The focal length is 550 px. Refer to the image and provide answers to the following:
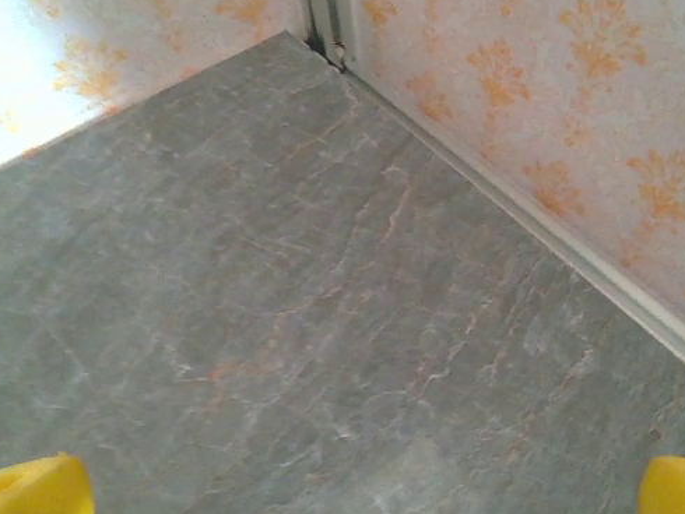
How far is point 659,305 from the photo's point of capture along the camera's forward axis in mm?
309

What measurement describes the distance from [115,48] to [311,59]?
15.5 cm

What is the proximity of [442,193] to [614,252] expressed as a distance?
0.391 ft

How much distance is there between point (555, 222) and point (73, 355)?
0.32 meters

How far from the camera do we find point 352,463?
0.897ft

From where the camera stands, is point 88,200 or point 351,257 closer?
point 351,257

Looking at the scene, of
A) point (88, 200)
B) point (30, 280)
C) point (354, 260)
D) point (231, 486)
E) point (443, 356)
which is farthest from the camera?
point (88, 200)

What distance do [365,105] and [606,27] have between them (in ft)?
0.63

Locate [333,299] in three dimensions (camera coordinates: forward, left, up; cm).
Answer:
(33.2, 0.5, -2.6)

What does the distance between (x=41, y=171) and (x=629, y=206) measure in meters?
0.42

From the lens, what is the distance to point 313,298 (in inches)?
13.14

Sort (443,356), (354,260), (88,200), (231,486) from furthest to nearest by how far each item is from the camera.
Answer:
(88,200) > (354,260) > (443,356) > (231,486)

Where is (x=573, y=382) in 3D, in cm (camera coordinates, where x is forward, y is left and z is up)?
(28.4, -12.3, -6.7)

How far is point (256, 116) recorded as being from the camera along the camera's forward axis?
1.437 feet

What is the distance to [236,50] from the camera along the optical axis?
1.613ft

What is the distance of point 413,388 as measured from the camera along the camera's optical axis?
0.959 feet

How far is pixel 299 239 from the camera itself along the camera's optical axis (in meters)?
0.36

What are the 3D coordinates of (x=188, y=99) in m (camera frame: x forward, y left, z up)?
(0.461, 0.127, 0.130)

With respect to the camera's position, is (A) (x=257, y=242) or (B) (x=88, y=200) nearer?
(A) (x=257, y=242)

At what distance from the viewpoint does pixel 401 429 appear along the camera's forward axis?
28.0 centimetres

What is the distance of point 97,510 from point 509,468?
8.24 inches

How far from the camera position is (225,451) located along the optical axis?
285mm

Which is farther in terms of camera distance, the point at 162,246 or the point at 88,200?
the point at 88,200
